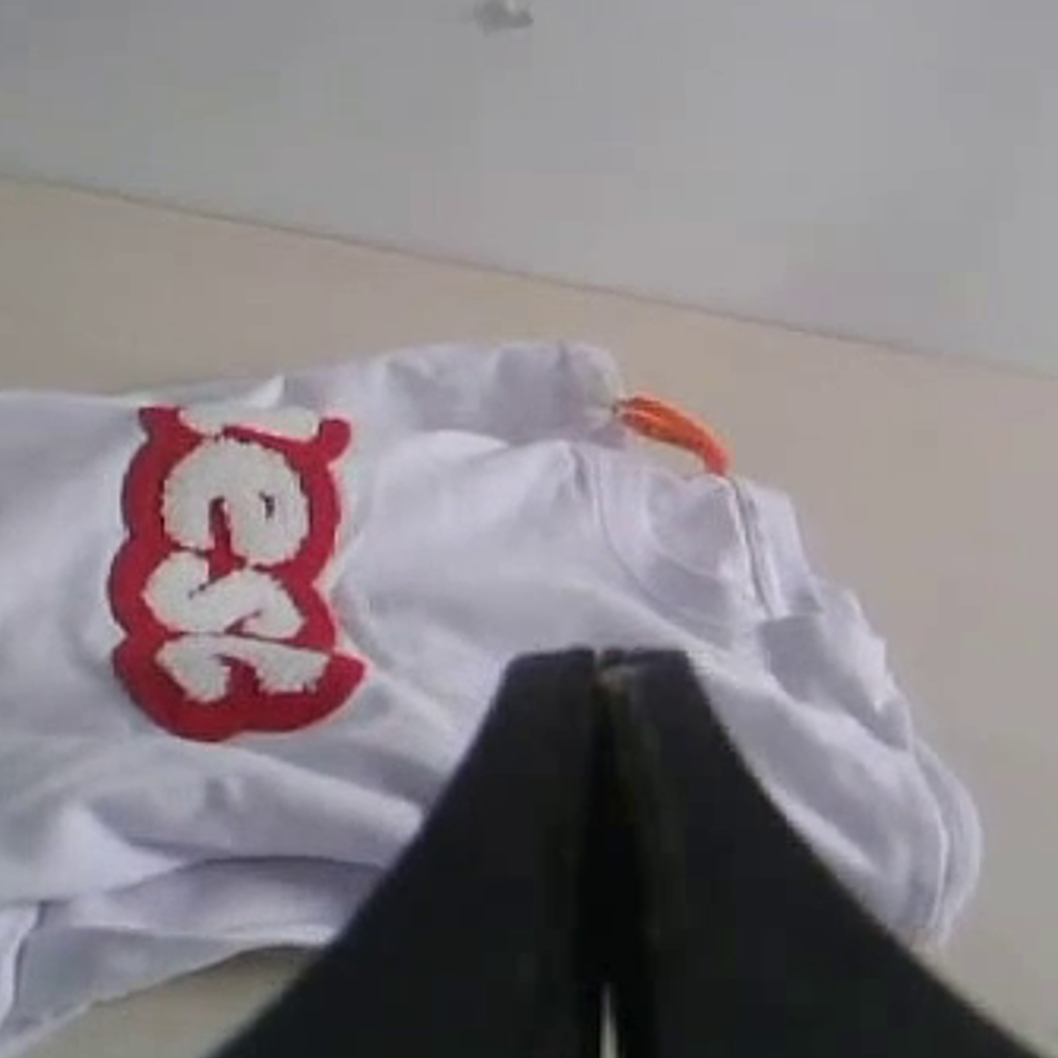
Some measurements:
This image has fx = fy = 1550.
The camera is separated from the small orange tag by 589 millimetres.
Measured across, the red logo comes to 67 millimetres.
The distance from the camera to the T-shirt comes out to 421 millimetres.
